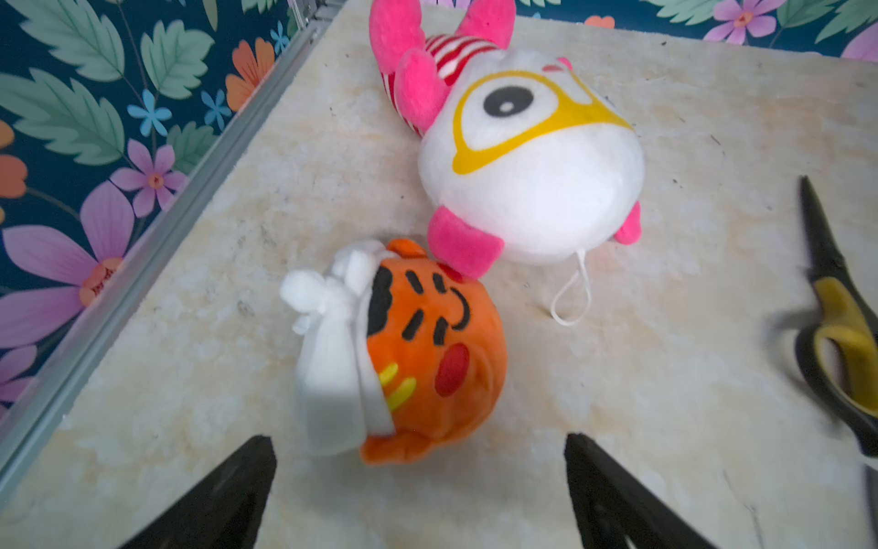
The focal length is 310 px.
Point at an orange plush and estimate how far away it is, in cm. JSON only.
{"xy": [400, 370], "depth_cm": 11.6}
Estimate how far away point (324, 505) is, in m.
0.146
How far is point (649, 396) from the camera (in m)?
0.163
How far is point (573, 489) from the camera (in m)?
0.093
